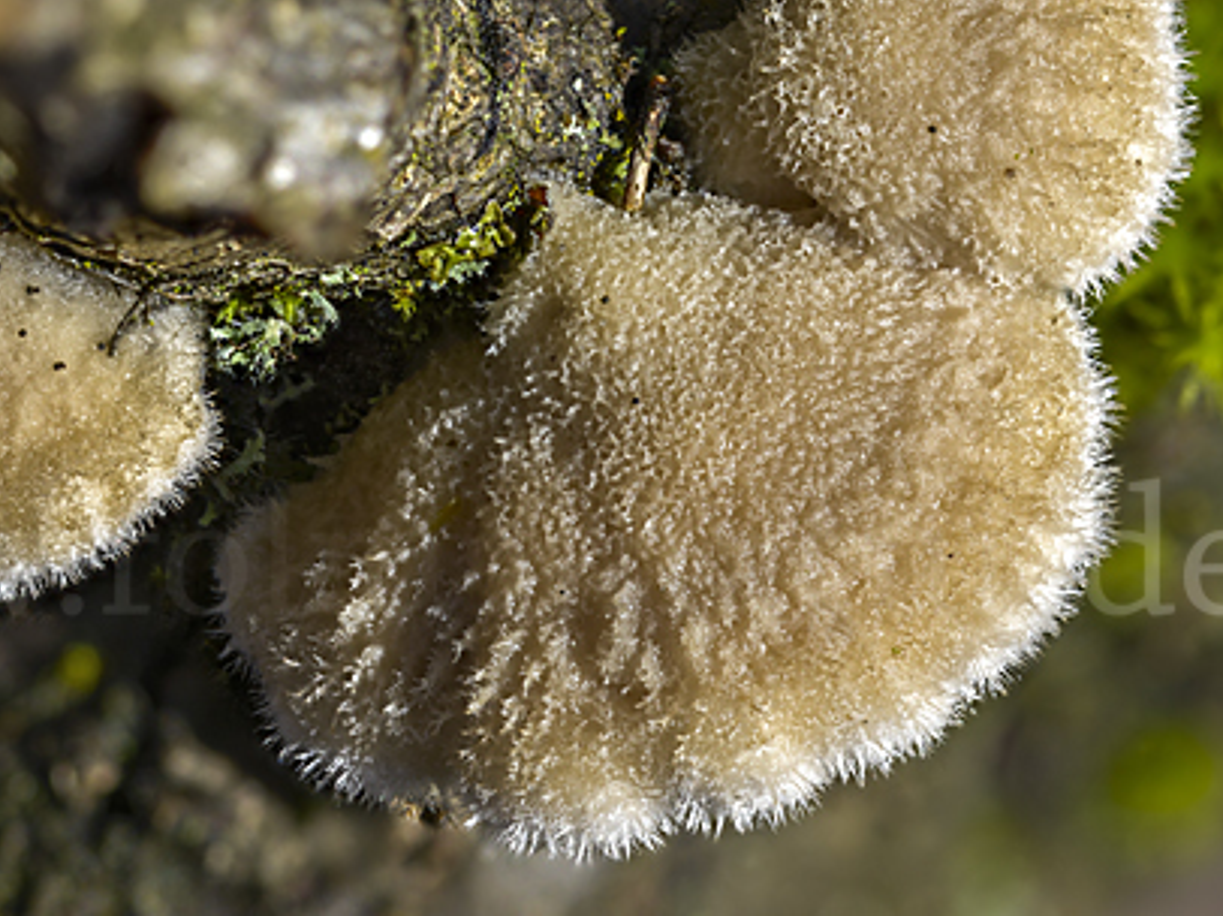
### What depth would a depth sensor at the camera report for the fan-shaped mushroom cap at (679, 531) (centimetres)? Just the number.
3.2

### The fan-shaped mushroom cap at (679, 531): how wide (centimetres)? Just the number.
2.2

